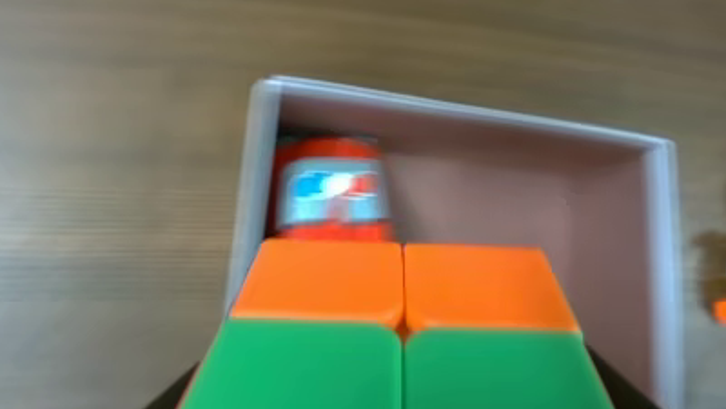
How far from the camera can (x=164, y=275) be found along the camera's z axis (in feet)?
1.001

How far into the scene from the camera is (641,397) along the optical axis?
0.237 feet

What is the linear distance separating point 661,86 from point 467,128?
0.614 ft

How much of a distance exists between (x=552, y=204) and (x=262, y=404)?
30.8cm

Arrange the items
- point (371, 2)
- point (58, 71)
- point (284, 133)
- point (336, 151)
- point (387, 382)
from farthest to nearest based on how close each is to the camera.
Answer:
point (371, 2)
point (58, 71)
point (284, 133)
point (336, 151)
point (387, 382)

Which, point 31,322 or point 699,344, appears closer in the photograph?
point 31,322

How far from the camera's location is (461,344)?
7.8 centimetres

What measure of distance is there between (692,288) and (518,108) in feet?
0.527

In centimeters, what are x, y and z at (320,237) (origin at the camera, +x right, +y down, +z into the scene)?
(-1.7, 1.3, 24.7)

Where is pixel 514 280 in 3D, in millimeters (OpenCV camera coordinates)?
(24, 12, 91)

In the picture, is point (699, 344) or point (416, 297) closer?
point (416, 297)

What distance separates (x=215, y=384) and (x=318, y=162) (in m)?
0.186

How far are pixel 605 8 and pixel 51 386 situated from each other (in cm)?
38.8

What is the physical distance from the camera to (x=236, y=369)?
0.075 meters

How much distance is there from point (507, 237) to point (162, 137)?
7.79 inches

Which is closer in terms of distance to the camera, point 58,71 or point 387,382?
point 387,382

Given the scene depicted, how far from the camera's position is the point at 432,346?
0.254 feet

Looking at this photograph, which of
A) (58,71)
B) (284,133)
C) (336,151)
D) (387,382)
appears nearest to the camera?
(387,382)

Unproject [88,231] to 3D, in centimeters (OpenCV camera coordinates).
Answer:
(-13.4, 1.3, 30.1)

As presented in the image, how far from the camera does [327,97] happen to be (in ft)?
0.825

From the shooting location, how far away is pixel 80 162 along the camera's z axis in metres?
0.305

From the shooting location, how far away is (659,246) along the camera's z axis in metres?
0.266

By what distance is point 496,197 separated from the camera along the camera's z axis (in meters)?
0.343
